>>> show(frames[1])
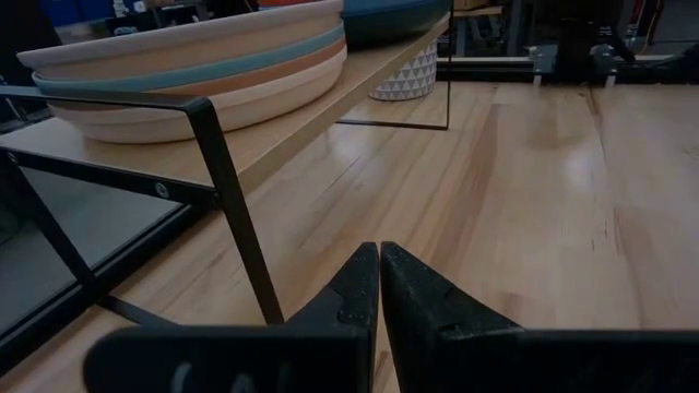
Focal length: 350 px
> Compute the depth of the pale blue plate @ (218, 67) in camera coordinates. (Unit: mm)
156 millimeters
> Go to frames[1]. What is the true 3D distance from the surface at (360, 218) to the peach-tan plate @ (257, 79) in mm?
215 millimeters
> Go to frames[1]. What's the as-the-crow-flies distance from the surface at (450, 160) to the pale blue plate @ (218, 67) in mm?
332 millimeters
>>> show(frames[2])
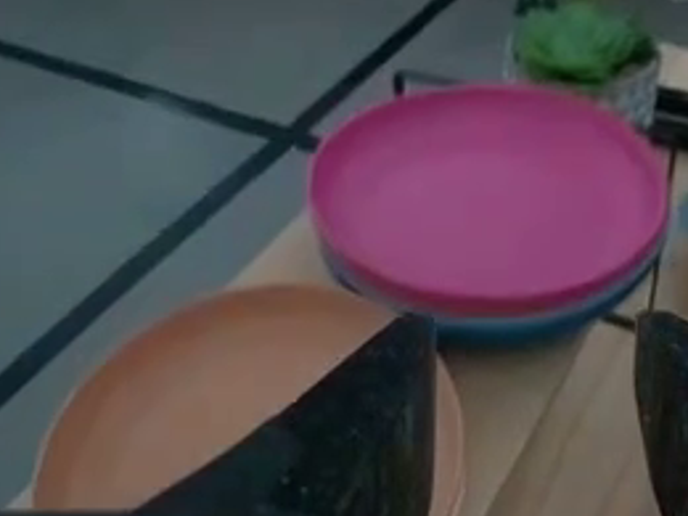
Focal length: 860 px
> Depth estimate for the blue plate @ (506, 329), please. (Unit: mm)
406 millimeters
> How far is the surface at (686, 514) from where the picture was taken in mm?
87 millimeters
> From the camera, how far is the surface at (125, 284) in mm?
2139 millimeters
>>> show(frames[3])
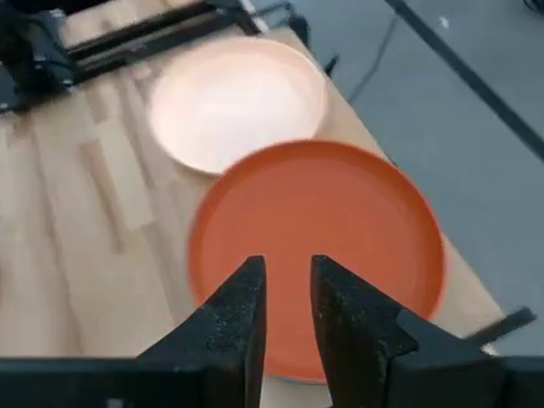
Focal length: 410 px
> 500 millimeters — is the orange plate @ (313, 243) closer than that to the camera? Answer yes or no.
yes
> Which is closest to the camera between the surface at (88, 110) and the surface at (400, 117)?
the surface at (88, 110)
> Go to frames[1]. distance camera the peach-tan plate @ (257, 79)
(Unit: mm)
167 millimeters
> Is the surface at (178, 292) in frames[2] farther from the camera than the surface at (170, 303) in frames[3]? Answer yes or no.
yes
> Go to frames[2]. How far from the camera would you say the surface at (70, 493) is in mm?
394 millimeters
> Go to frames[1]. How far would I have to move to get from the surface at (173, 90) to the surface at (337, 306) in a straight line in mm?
136 millimeters
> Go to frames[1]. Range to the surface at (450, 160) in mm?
436 millimeters
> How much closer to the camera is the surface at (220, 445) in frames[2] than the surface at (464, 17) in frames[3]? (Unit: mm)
1597 millimeters
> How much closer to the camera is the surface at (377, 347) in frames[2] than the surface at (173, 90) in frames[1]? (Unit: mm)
62 millimeters
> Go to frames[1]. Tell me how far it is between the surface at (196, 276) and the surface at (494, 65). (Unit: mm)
671 millimeters
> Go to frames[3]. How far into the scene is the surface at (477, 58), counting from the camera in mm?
1910 millimeters
